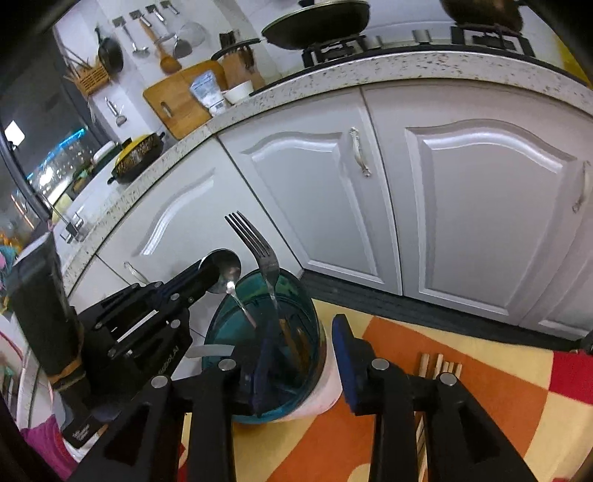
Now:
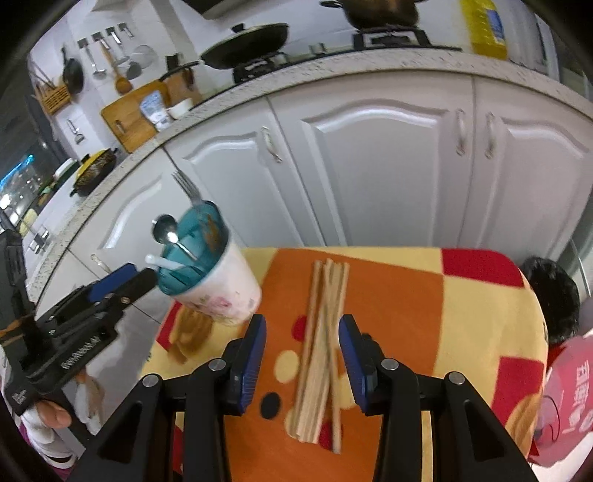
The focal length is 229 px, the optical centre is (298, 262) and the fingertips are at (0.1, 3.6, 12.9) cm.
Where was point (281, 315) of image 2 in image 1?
[366, 419]
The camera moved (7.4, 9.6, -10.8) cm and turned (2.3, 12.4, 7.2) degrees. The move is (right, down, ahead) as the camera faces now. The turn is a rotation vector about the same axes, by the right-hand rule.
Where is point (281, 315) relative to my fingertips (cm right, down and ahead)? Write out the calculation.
Same point in image 1: (366, 419)
Lens distortion: too large to triangulate
Estimated depth ≈ 30.6 cm
Right of the camera ≈ -2.4 cm
Down from the camera ≈ 7.2 cm
From the fingertips = (right, down, depth) - fingertips = (-2.4, 7.2, 30.6) - (0.1, 3.6, 12.9) = (-2.5, 3.6, 17.7) cm
Would the fingertips close on that exact spot? no
